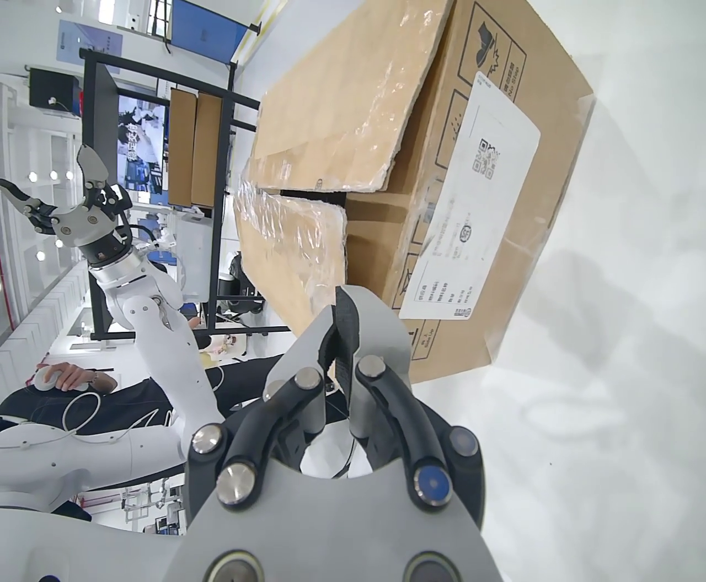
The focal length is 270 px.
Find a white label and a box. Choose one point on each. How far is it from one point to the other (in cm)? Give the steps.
White label: pixel (474, 210), depth ≈ 16.1 cm
Box: pixel (354, 138), depth ≈ 15.3 cm
Gap in the image plane ≈ 8.3 cm
Depth gap = 16.1 − 15.3 = 0.8 cm
Distance = √(gap in the image plane² + depth gap²) = √(8.3² + 0.8²) = 8.3 cm
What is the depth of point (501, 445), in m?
0.247
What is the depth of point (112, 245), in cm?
37.0
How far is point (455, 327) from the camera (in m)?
0.201
